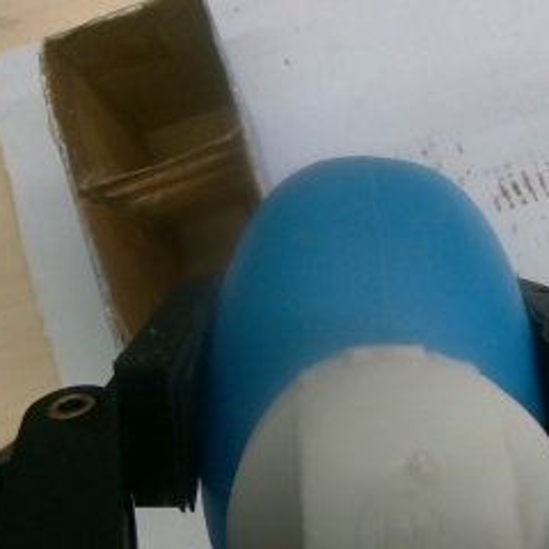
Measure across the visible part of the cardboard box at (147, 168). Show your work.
Real size ≈ 10.3 cm
Edges: (73, 191), (244, 139)
Size in pixels = √((244 - 73)² + (191 - 139)²) = 179 px
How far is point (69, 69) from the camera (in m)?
0.315
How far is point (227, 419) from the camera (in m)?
0.078
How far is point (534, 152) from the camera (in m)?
0.441
